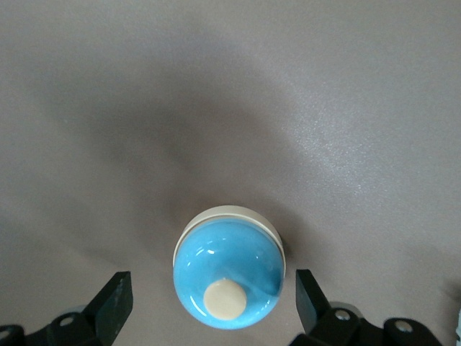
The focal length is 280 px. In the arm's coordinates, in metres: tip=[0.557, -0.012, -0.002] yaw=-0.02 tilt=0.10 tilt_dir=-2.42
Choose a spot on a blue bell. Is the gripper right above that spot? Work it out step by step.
Blue bell: at (229, 280)
Spot straight below the gripper: (213, 275)
Offset right in the picture ≈ 0.013 m
Offset up in the picture ≈ 0.018 m
Picture right, in the arm's axes = (cos(yaw), sin(yaw)) = (cos(-0.02), sin(-0.02)) = (1.000, -0.020)
Picture up, in the arm's axes = (-sin(yaw), cos(yaw)) = (0.020, 1.000)
Move = offset right × picture right + offset up × picture up = 0.013 × (1.000, -0.020) + 0.018 × (0.020, 1.000) = (0.013, 0.018) m
Target = tip + move = (0.557, -0.012) + (0.013, 0.018) = (0.570, 0.006) m
Length of the move = √(0.013² + 0.018²) = 0.022 m
Lined up (within 0.02 m)? 0.022 ≥ 0.02, so no
